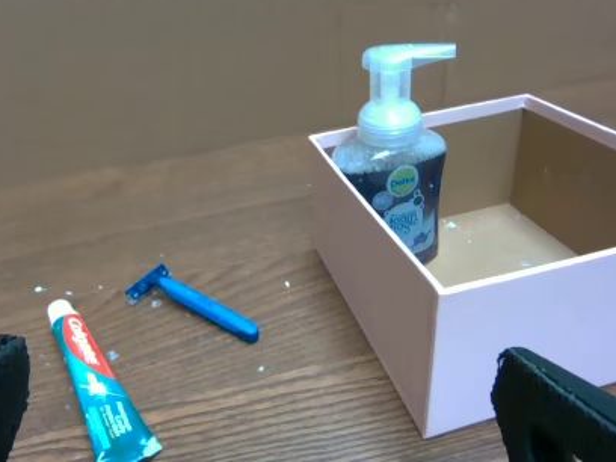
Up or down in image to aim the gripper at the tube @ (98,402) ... down
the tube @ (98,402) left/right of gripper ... left
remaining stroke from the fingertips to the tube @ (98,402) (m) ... 0.13
